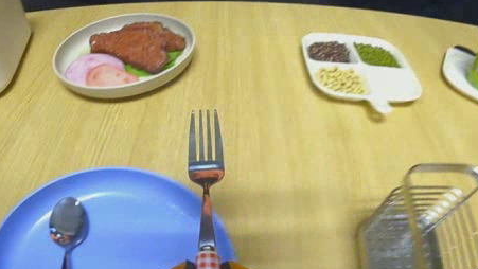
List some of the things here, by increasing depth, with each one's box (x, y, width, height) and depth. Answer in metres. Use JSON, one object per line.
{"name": "white divided tray", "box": [301, 33, 121, 81], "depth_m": 0.403}
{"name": "cooked meat", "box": [89, 29, 80, 44], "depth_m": 0.466}
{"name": "round white plate", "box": [52, 13, 143, 85], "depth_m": 0.506}

